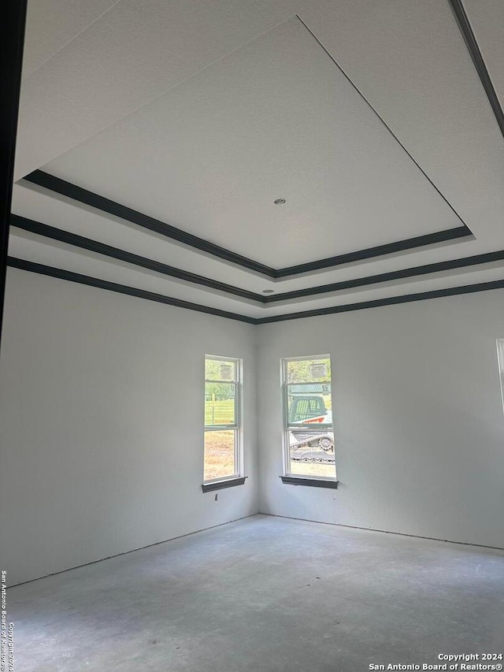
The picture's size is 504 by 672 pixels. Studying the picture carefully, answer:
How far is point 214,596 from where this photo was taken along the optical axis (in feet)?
11.4

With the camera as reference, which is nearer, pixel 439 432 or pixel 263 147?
pixel 263 147

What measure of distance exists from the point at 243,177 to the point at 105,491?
133 inches

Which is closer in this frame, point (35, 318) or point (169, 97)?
point (169, 97)

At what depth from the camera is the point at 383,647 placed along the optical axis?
270 cm

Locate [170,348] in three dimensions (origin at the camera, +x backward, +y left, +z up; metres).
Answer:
(-5.42, 1.01, -0.16)

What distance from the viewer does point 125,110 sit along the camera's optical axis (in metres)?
2.24

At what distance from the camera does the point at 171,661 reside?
258 cm

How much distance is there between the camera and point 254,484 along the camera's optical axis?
6402 millimetres

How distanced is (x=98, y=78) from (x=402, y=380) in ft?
15.1

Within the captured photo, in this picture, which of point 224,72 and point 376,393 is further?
point 376,393

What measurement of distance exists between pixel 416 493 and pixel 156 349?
3512mm

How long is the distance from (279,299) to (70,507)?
3477 millimetres

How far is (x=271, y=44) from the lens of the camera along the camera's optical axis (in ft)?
6.79

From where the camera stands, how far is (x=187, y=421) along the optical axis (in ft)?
18.1

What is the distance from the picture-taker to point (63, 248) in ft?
12.5

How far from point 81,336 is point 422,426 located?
399cm

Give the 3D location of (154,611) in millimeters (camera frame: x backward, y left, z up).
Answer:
(-3213, 711, -2016)

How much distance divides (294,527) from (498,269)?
3821 millimetres

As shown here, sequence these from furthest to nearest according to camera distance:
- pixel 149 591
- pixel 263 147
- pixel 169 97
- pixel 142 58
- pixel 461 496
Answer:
pixel 461 496 → pixel 149 591 → pixel 263 147 → pixel 169 97 → pixel 142 58

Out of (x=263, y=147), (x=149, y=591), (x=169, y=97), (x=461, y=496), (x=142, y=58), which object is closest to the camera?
(x=142, y=58)

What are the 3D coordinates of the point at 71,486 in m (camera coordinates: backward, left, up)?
(-4.24, 1.75, -1.45)

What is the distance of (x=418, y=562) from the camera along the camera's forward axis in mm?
4234
